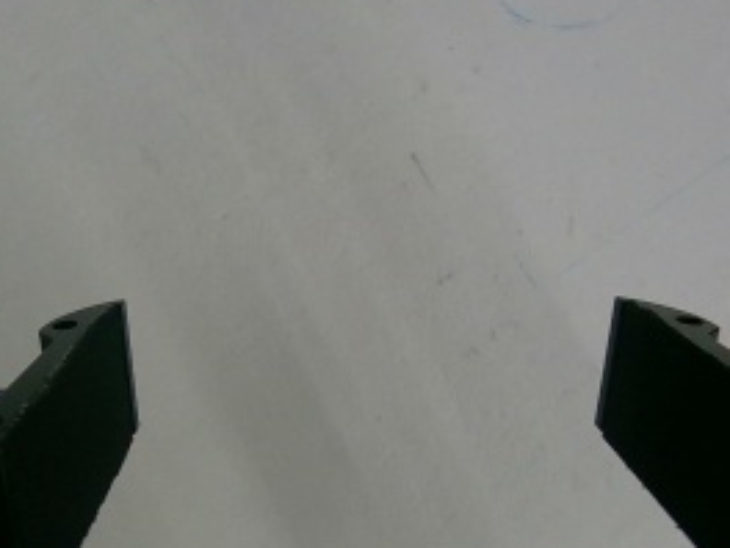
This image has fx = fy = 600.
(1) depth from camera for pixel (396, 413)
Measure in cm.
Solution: 21 cm, roughly.
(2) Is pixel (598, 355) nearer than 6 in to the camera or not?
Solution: no
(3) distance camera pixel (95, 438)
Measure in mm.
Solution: Somewhere near 82 mm.
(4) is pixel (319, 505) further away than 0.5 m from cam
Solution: no
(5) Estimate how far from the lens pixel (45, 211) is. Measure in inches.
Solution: It's 8 in away.
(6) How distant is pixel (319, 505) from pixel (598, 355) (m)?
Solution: About 0.11 m apart.
